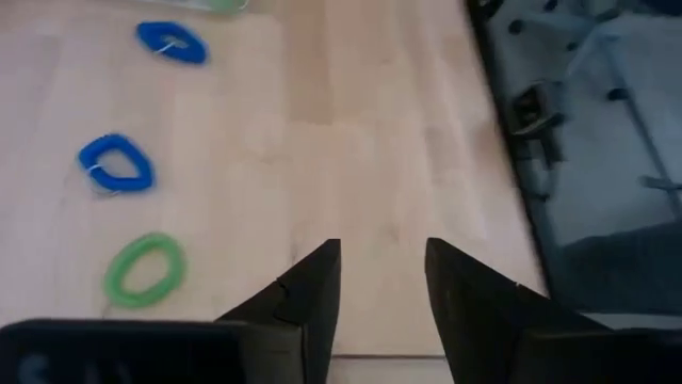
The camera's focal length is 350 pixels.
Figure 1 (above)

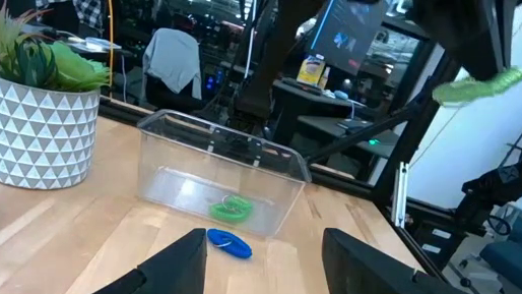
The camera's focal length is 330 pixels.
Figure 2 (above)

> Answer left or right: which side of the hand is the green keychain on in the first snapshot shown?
left
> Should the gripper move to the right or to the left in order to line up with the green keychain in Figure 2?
right
